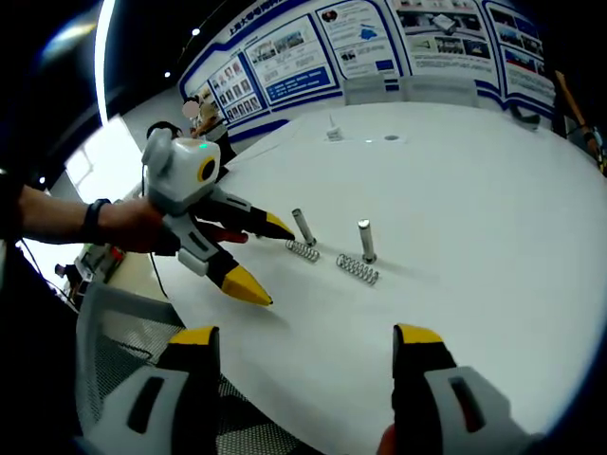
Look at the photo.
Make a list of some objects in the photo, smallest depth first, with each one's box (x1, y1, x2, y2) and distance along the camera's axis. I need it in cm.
- silver metal pin: [359, 219, 377, 264]; 21.8 cm
- metal spring: [336, 254, 379, 285]; 21.9 cm
- silver metal pin: [292, 209, 317, 246]; 24.1 cm
- metal spring: [285, 240, 321, 263]; 26.0 cm
- gray mesh chair: [343, 75, 390, 105]; 152.7 cm

